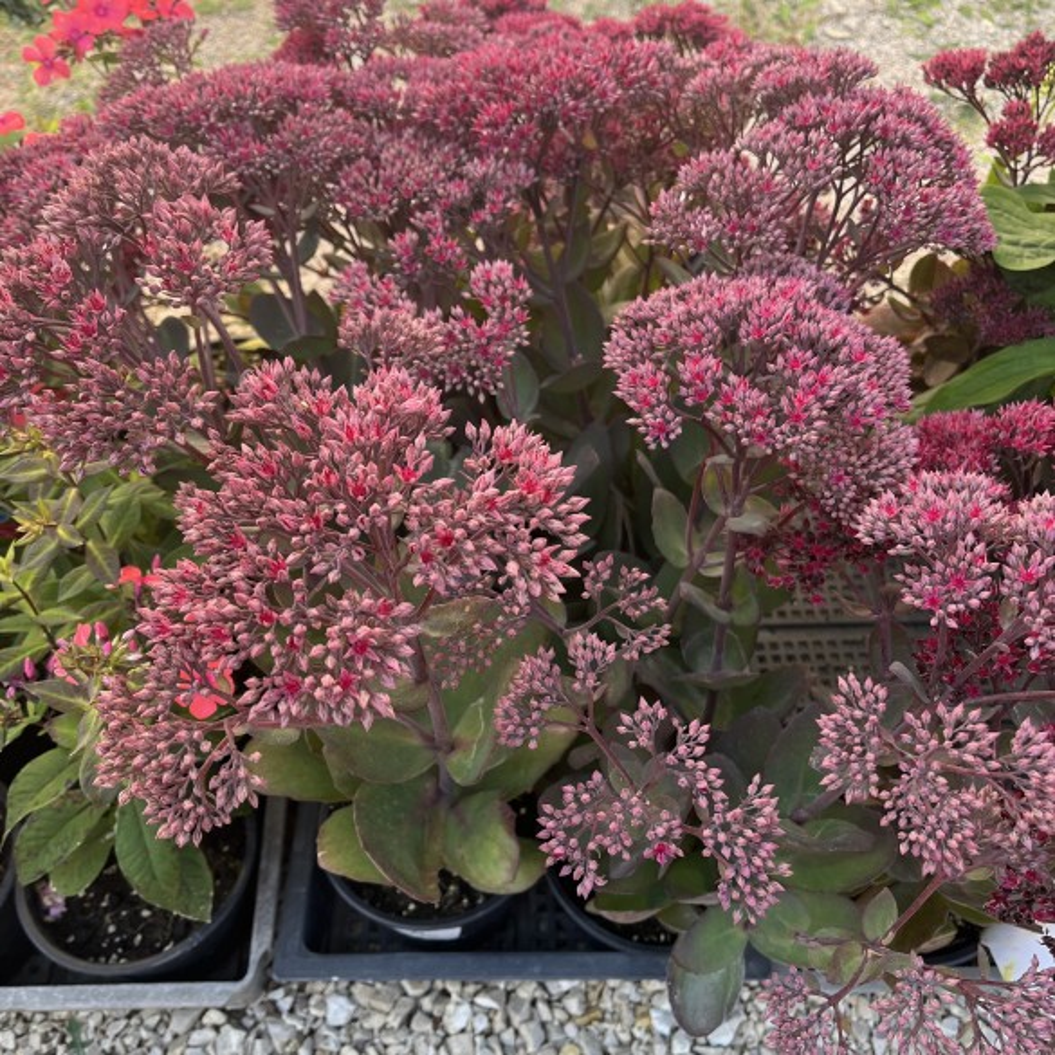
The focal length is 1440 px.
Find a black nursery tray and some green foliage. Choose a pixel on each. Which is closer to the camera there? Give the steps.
Black nursery tray: pixel (397, 958), depth: about 94.4 cm
Green foliage: pixel (706, 972), depth: about 84.3 cm
Depths: 84.3 < 94.4
Closer to the camera: green foliage
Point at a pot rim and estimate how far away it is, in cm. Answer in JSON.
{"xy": [155, 958], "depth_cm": 95.1}
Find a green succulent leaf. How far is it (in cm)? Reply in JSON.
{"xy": [403, 834], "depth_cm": 88.3}
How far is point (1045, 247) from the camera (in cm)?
107.9
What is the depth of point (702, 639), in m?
0.933
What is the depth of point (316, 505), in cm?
69.7
